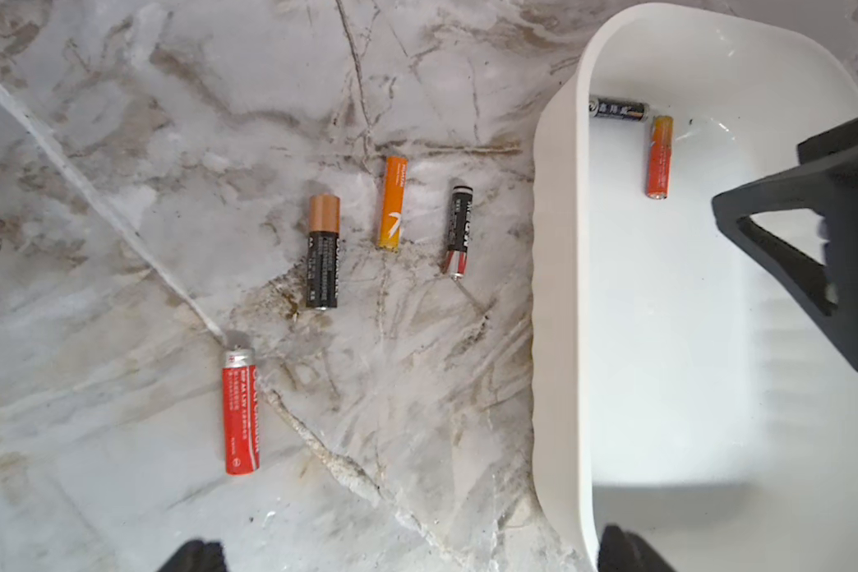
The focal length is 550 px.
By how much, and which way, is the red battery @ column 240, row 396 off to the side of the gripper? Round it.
left 7cm
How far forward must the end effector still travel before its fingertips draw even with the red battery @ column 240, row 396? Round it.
12cm
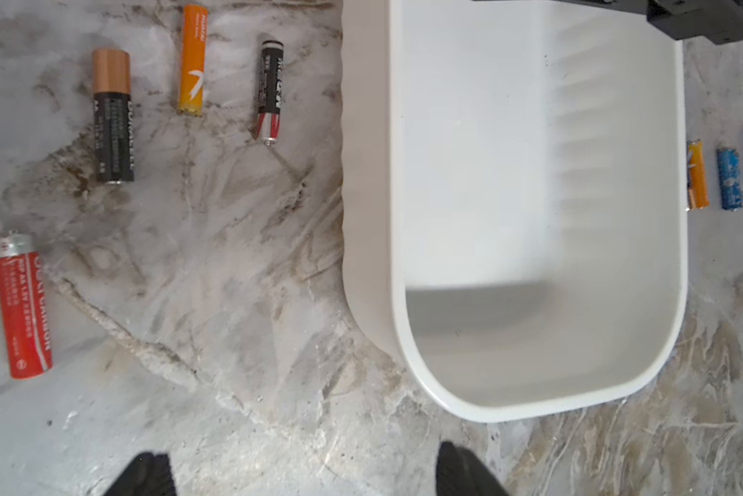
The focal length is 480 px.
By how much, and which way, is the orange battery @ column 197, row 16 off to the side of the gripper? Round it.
left 5cm
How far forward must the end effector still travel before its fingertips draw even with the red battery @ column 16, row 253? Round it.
8cm
